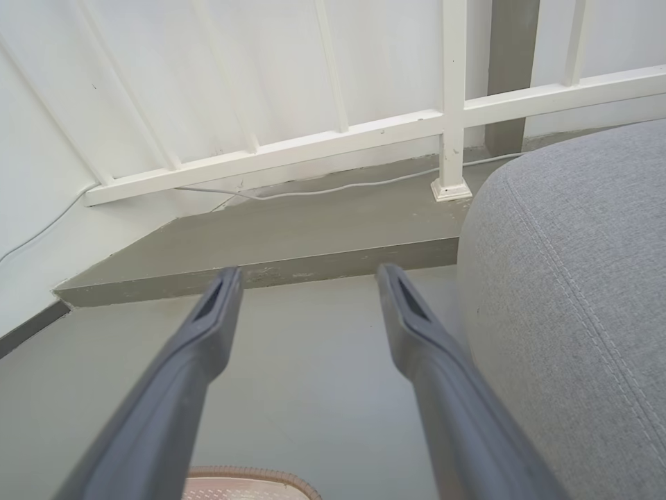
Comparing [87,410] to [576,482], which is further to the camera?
[87,410]

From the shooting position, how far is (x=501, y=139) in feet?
2.75

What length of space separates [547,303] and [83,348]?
90.1cm

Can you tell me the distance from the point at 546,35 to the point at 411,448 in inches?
32.65

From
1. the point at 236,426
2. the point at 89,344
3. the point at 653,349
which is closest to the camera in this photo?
the point at 653,349

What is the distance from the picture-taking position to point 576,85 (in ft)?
2.00

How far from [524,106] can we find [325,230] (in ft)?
1.43

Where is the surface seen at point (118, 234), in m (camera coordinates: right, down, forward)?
(-0.587, -0.043, 0.864)

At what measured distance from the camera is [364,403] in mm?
529

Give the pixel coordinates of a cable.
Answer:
(339, 188)

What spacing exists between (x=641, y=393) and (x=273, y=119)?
34.86 inches

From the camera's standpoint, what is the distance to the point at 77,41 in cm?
64.8

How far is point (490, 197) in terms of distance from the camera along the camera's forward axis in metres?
0.37

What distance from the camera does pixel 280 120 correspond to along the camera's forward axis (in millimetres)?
895

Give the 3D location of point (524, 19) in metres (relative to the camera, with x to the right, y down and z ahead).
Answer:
(0.386, -0.466, 0.700)

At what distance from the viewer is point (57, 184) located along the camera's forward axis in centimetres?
71.7

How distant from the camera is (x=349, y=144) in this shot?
67.5cm

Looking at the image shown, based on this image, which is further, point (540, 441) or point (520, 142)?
point (520, 142)
